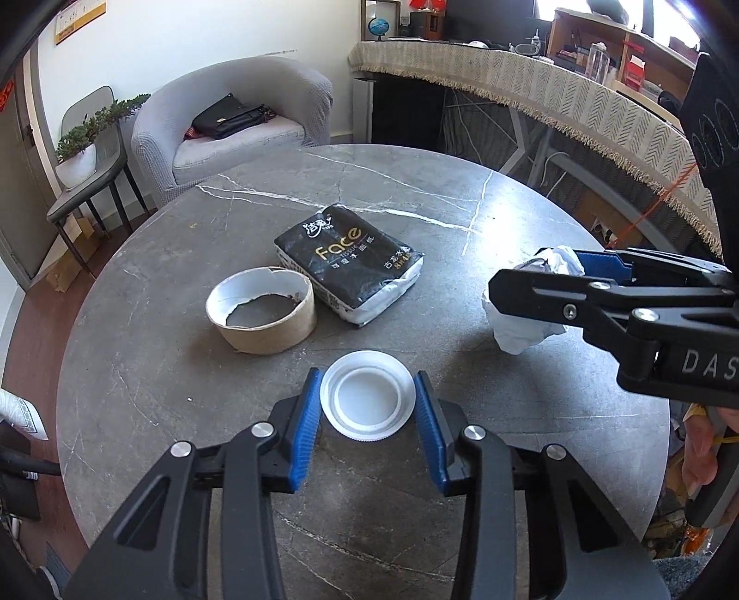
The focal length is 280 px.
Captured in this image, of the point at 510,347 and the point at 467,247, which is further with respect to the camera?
the point at 467,247

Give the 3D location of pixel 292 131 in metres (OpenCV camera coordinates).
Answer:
(-0.257, -0.602, 0.824)

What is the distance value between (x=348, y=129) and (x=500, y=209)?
1.56 m

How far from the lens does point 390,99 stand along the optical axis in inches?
45.49

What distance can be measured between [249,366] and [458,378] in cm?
10.3

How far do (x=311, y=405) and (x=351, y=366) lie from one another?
3.3cm

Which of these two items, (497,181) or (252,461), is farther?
(497,181)

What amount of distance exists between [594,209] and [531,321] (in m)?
1.06

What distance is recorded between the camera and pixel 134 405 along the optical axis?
4.33 inches

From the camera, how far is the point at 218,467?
0.205 feet

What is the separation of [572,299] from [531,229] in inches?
6.80

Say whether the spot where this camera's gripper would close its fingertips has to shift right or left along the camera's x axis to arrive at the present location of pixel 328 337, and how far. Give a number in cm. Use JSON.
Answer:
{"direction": "left", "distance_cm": 1.9}

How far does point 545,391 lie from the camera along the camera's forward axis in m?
0.12

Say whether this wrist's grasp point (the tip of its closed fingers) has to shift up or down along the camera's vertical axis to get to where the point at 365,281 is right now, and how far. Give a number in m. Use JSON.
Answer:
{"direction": "up", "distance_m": 0.047}

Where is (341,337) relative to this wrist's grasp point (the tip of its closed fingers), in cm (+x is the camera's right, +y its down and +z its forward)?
(-1.3, -1.9, 1.4)

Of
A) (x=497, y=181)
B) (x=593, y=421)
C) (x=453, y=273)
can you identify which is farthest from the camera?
(x=497, y=181)

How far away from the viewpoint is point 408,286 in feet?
0.52

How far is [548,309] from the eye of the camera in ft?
0.28

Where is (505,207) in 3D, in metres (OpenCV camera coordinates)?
(0.130, -0.093, 0.232)

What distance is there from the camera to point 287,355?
137mm

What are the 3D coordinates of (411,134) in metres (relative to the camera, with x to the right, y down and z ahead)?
(0.248, -0.951, 1.356)

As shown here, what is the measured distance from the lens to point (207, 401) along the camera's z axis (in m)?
0.12

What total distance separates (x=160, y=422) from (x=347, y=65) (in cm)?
170.7

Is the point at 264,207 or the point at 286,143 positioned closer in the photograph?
the point at 264,207

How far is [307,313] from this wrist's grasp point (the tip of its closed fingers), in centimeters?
4.3

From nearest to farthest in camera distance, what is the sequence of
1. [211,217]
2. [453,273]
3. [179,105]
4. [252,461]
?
[252,461] → [453,273] → [211,217] → [179,105]

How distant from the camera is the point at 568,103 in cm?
43.9
